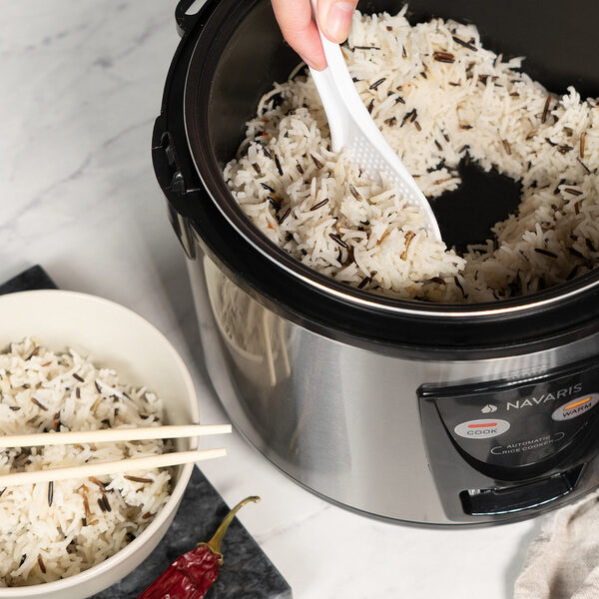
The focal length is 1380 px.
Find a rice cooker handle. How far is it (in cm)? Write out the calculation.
Position in the image: (173, 185)
Edges: (156, 119), (192, 259)
Size in the image = √((192 − 156)² + (259 − 119)²) = 145 px
Real size ≈ 7.1 cm
Distance from the camera = focal length × real size / size in the image = 1380 × 7.1 / 145 = 67.6 cm
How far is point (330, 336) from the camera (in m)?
0.64
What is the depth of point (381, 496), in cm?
75.4
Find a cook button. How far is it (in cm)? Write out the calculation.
Position in the image: (481, 428)
Edges: (454, 430), (508, 425)
Size in the image = √((508 − 454)² + (430 − 425)²) = 54 px
Real size ≈ 2.6 cm
Distance from the camera = focal length × real size / size in the image = 1380 × 2.6 / 54 = 66.4 cm
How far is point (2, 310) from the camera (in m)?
0.78
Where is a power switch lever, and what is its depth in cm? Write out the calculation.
Position in the image: (519, 494)
Edges: (463, 508), (577, 481)
Size in the image = √((577 − 463)² + (508 − 481)²) = 117 px
Real size ≈ 6.4 cm
Distance from the camera = focal length × real size / size in the image = 1380 × 6.4 / 117 = 75.5 cm
